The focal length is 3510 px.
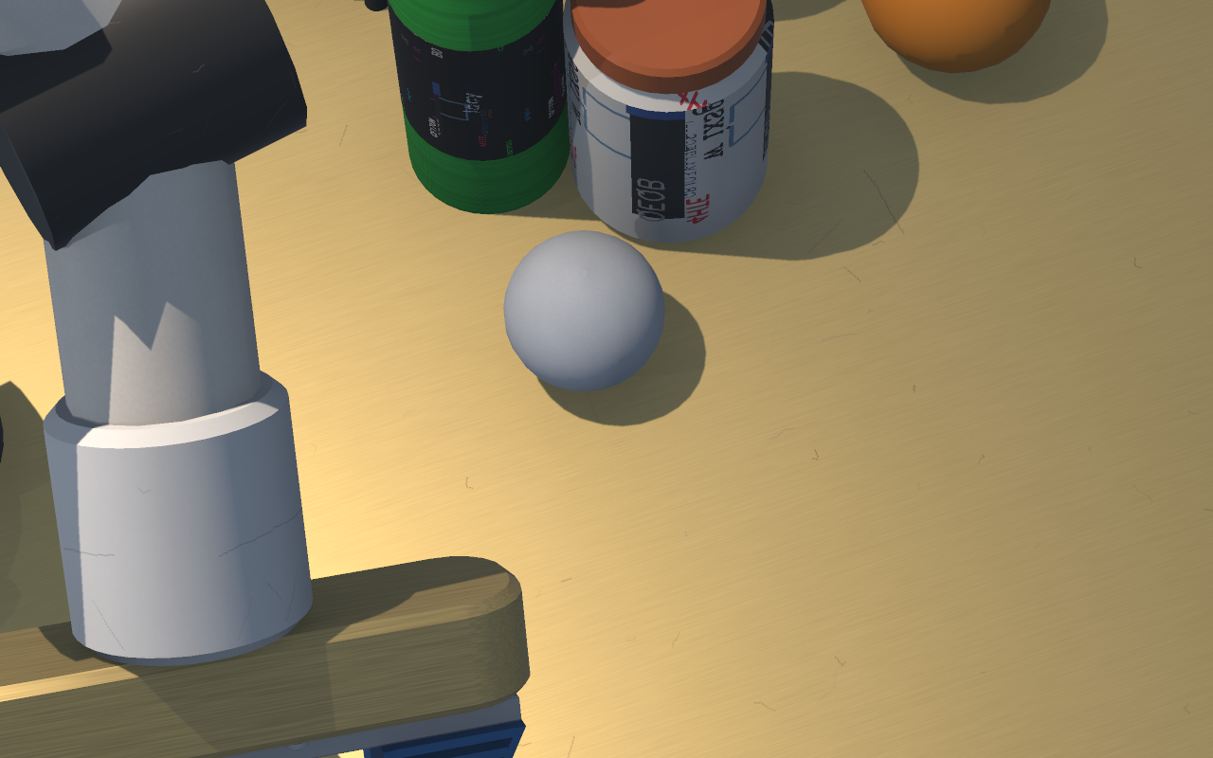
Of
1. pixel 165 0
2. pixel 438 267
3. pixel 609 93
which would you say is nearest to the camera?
pixel 165 0

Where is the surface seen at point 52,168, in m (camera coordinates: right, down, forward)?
(-0.110, -0.042, 0.696)

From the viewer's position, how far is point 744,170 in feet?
4.087

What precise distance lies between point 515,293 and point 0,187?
0.209 meters

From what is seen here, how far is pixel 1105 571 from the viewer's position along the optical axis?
1.218m

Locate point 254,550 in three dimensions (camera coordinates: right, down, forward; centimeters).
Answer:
(-7.3, 3.6, 73.3)

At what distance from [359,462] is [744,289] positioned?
0.153 metres

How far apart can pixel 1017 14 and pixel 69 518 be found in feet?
1.999

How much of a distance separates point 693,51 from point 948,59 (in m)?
0.137

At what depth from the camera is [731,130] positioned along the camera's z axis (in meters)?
1.211

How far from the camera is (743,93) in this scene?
119.5cm

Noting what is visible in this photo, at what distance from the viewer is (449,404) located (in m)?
1.251

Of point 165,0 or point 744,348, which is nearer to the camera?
point 165,0

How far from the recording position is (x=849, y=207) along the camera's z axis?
1282mm

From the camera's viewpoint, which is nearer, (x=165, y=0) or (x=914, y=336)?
(x=165, y=0)

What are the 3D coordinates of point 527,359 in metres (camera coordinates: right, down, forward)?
(-0.028, -0.007, 1.223)

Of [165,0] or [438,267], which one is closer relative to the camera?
[165,0]

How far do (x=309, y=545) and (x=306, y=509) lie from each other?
14 millimetres

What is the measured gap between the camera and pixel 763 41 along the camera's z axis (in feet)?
3.918

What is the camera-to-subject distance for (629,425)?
124.6 cm

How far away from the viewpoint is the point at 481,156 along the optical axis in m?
1.245

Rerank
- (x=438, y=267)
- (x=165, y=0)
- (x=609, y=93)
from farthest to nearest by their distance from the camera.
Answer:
(x=438, y=267), (x=609, y=93), (x=165, y=0)

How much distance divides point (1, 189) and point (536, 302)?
219mm
